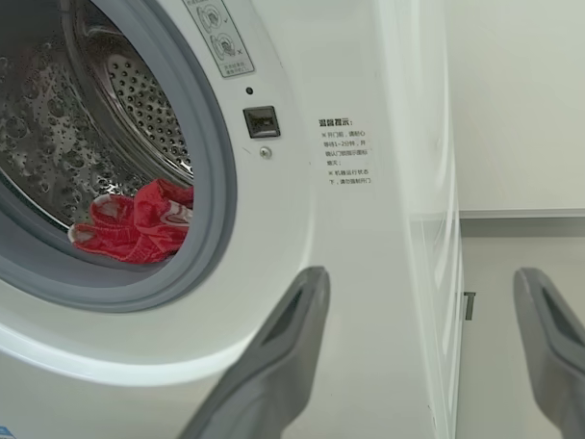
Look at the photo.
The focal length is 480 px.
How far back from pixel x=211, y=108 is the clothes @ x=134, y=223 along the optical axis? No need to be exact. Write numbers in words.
One hundred eighty-one millimetres.
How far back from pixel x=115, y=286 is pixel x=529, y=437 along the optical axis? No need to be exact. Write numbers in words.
Seventy-nine millimetres.
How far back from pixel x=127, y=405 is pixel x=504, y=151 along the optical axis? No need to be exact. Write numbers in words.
Three hundred eighteen millimetres.
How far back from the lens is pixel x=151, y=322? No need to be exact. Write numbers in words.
Four hundred sixty-one millimetres.
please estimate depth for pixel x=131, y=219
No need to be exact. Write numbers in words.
Five hundred twenty-two millimetres.
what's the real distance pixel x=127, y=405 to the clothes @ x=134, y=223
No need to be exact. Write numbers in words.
One hundred seventy-nine millimetres.
